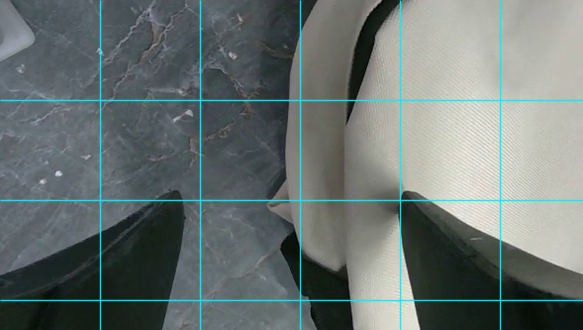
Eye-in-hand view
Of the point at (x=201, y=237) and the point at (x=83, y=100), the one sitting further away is the point at (x=201, y=237).
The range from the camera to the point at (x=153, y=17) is 17.1 cm.
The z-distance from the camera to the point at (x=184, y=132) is 19.0 cm.
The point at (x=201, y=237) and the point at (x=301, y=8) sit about 11.7 cm from each other.
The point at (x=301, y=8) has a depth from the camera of 18.4 cm.
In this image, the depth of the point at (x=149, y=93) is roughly 18.1 cm.
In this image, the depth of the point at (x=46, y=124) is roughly 17.5 cm.
